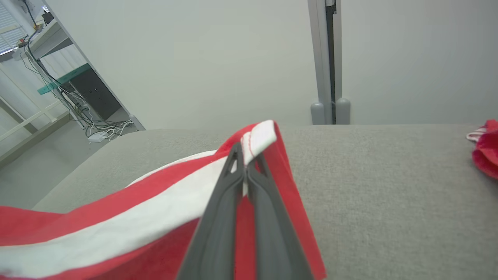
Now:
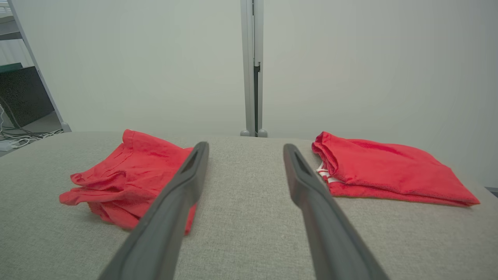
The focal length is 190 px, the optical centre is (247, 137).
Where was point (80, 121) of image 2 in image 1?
[143, 113]
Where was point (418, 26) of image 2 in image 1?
out of view
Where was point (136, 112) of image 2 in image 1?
[188, 98]
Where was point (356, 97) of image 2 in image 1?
out of view
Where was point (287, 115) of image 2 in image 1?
[383, 73]
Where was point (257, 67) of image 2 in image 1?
[331, 6]
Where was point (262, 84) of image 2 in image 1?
[341, 31]
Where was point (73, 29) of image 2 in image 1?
[106, 19]
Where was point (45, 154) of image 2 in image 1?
[102, 173]
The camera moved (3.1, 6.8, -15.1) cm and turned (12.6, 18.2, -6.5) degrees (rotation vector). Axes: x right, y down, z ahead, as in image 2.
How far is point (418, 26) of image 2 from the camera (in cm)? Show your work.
In image 1: out of view, so can't triangulate
Depth by eye ≈ 51.1 cm
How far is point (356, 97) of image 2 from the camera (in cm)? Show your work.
In image 1: out of view, so can't triangulate
Depth by eye ≈ 62.9 cm
